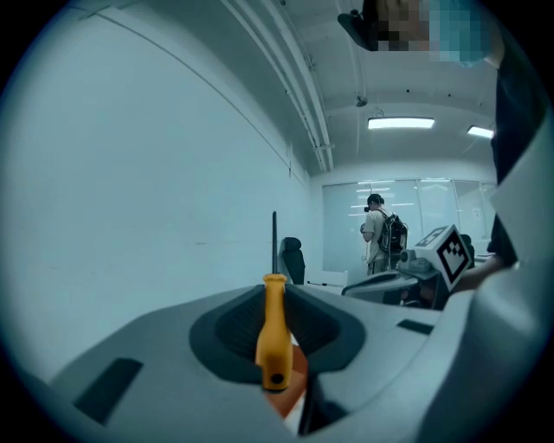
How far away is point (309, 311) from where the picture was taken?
0.232 ft

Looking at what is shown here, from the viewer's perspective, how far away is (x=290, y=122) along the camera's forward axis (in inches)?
79.59

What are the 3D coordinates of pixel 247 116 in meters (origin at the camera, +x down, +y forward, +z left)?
(-0.962, 0.990, 0.258)

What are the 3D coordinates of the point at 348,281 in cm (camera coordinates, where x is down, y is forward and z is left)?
(126.9, 240.2, -153.4)

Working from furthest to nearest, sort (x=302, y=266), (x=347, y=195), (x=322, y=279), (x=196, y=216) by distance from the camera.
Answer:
1. (x=347, y=195)
2. (x=302, y=266)
3. (x=322, y=279)
4. (x=196, y=216)

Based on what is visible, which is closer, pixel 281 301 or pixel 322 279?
pixel 281 301

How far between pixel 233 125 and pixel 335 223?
255.9 centimetres

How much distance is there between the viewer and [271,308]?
0.314 feet

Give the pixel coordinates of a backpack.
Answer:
(383,237)

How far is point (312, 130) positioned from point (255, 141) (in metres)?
1.108

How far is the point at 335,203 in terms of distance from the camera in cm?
270.8

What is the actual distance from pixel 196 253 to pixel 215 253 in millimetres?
125

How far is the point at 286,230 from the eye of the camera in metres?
1.643

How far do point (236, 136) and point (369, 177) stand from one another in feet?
9.327

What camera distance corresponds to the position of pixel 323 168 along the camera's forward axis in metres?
2.708

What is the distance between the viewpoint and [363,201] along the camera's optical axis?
2.464 meters

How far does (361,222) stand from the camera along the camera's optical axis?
2446 mm

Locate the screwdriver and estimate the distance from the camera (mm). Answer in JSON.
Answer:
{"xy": [274, 334], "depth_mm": 83}

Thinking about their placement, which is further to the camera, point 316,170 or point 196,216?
point 316,170
